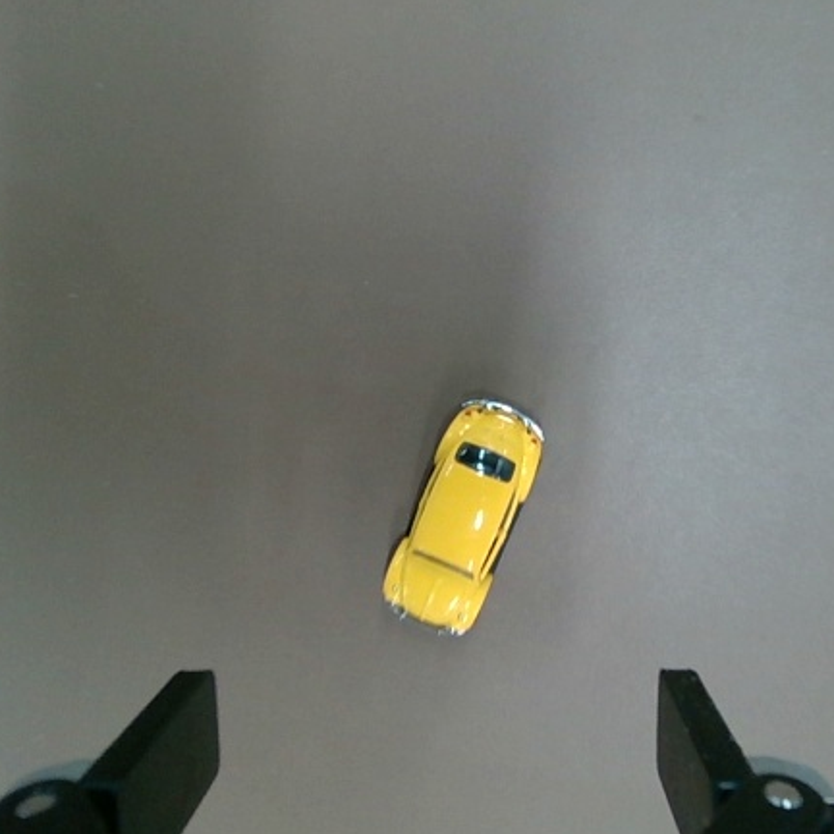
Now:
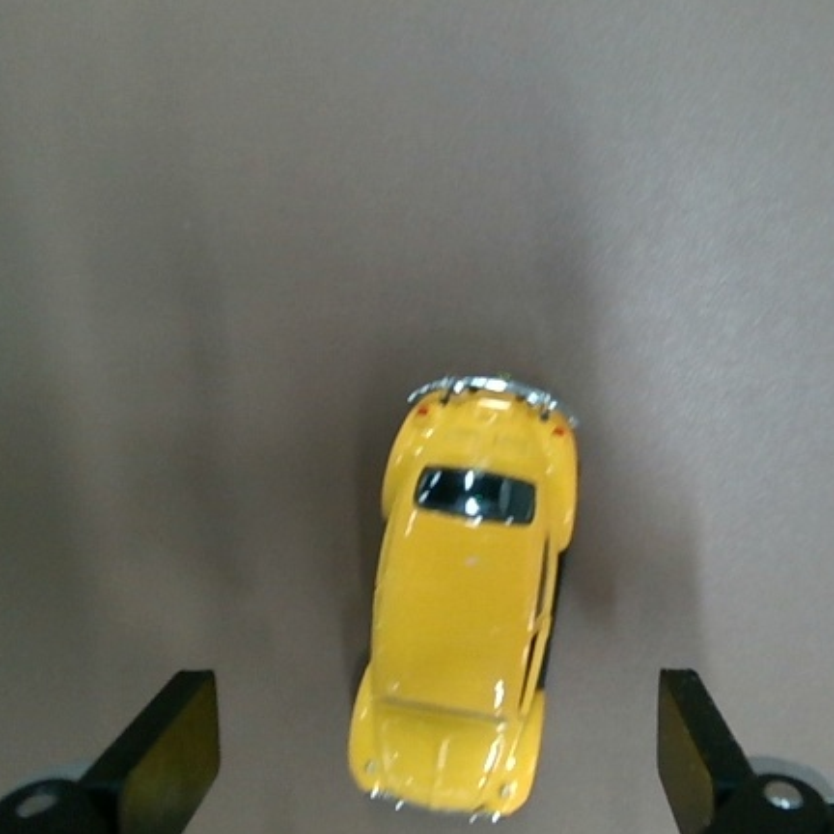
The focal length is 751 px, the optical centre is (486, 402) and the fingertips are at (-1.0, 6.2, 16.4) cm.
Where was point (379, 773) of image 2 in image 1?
[398, 593]
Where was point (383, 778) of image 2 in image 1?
[399, 596]
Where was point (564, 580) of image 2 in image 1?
[518, 517]
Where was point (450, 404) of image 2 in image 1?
[482, 413]
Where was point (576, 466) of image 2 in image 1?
[538, 460]
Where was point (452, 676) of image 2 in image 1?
[451, 548]
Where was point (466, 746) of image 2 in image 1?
[448, 587]
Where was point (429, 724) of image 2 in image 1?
[432, 571]
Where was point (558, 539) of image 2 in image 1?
[520, 495]
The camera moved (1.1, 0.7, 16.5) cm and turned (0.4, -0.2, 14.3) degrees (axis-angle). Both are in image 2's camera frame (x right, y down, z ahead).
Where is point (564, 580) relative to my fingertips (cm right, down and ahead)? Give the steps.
In image 1: (518, 517)
Lens distortion: small
Without the rotation = (518, 517) rotated by (-0.4, 0.2, -14.3) degrees = (549, 511)
Shift in y = 511 - 580 = -69 px
Pixels from centre = 511 - 402 = 109 px
Depth = (focal length · move down - pixels from centre · move ahead) / shift = (751 · 0.7 - 109 · 16.5) / (-69) = (525.7 - 1798.5) / (-69) = -1272.8 / (-69) = 18.4 cm
Right of the camera = (x - centre x) · depth / focal length = (564 - 486) · 18.4 / 751 = 1.9 cm
Down from the camera = (y - centre y) · depth / focal length = (580 - 402) · 18.4 / 751 = 4.4 cm
Offset = (right, down, depth) - fingertips = (1.9, 4.4, 18.4) - (-1.0, 6.2, 16.4) = (2.9, -1.8, 2.0) cm
Between the fingers? no
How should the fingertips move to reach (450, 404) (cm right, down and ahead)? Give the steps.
In image 1: (482, 413)
Lens distortion: small, but the point shifts too little to triangulate reliably
Estimated depth ≈ 15.9 cm
Right of the camera = (x - centre x) · depth / focal length = (450 - 486) · 15.9 / 751 = -0.8 cm
Down from the camera = (y - centre y) · depth / focal length = (404 - 402) · 15.9 / 751 = 0.0 cm
Offset = (right, down, depth) - fingertips = (-0.8, 0.0, 15.9) - (-1.0, 6.2, 16.4) = (0.2, -6.2, -0.5) cm
Between the fingers? no
